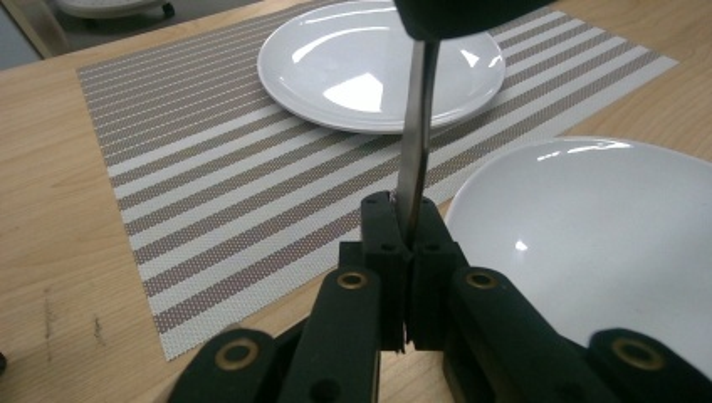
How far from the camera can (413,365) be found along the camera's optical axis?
164 mm

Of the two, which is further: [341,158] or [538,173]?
[341,158]

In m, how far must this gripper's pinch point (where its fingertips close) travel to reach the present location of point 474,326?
0.055

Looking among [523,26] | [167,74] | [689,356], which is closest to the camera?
[689,356]

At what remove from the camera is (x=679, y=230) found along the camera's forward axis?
0.202m

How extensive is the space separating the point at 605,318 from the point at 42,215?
1.041 ft

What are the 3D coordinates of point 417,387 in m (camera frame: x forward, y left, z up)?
(0.159, -0.026, -0.081)

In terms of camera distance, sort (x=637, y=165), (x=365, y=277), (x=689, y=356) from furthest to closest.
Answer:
(x=637, y=165), (x=689, y=356), (x=365, y=277)

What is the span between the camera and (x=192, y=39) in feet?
1.165

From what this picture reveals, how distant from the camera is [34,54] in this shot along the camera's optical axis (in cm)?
111.3

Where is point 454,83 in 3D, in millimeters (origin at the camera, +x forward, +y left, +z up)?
(294, -78, 96)

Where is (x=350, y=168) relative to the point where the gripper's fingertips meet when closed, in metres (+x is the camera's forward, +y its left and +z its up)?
(0.128, 0.014, 0.029)

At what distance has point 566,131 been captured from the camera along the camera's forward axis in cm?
26.4

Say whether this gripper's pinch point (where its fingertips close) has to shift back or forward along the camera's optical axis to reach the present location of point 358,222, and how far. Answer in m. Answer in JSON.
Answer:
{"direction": "forward", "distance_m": 0.091}

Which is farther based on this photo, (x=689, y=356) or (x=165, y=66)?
(x=165, y=66)

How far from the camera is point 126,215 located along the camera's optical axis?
21.9cm

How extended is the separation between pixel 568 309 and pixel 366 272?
0.481 feet

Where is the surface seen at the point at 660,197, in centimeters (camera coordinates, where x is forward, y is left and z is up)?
(21.2, -17.8, 0.2)

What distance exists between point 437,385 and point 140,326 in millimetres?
144

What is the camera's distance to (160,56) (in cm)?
33.6

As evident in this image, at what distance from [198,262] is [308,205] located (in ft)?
0.226

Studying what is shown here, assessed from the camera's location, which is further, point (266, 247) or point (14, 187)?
point (14, 187)

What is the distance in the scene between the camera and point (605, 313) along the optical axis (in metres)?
0.175

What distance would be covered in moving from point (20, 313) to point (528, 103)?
1.140ft

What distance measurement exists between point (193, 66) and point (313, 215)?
20.6cm

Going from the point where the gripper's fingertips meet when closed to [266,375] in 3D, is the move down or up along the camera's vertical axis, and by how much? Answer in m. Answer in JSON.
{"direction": "down", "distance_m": 0.018}

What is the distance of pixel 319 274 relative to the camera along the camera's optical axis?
19.4cm
